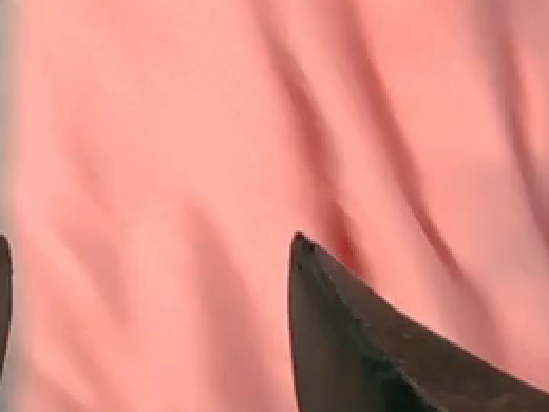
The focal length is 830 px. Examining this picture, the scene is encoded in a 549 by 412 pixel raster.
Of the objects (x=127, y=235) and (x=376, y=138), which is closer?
(x=376, y=138)

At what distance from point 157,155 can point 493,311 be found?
0.124m

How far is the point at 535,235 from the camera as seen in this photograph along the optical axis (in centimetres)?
26.8

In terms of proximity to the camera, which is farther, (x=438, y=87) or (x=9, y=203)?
(x=9, y=203)

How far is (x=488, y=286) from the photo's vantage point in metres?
0.275

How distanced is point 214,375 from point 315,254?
190 mm

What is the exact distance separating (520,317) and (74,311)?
6.57 inches

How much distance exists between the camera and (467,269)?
0.273 m

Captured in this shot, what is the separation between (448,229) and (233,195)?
71 mm

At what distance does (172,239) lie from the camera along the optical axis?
30.3 cm

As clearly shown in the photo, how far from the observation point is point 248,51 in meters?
0.264

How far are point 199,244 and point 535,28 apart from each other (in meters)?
0.132

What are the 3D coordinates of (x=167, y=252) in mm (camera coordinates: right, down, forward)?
(-40, 17, 306)

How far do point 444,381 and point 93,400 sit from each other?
0.281 metres

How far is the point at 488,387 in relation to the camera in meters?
0.085

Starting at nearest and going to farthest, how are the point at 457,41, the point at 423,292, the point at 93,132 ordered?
the point at 457,41 < the point at 423,292 < the point at 93,132

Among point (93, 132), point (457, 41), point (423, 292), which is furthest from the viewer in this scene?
point (93, 132)

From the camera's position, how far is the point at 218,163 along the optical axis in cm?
28.1

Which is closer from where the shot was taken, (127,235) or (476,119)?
(476,119)

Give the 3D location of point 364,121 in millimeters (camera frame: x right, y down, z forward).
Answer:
(28, -27, 264)

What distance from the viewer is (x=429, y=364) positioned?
92mm

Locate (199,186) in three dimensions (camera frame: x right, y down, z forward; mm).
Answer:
(-27, -7, 288)

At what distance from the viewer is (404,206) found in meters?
0.268
